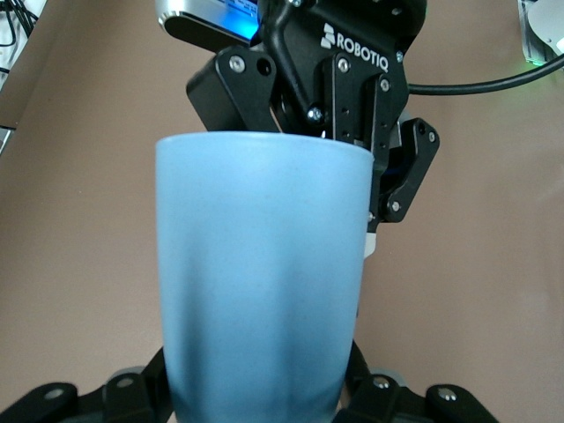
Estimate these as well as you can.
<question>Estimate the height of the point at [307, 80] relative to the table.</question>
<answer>378 mm</answer>
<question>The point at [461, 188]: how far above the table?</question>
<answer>0 mm</answer>
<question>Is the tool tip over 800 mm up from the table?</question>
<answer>no</answer>
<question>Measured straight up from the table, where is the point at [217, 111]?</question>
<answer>378 mm</answer>
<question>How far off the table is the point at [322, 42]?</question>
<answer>379 mm</answer>
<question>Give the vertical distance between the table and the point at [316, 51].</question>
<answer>379 mm</answer>
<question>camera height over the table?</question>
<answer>495 mm</answer>
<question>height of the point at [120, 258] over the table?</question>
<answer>0 mm</answer>
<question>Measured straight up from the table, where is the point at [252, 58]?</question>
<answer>390 mm</answer>
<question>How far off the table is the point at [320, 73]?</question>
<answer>377 mm</answer>
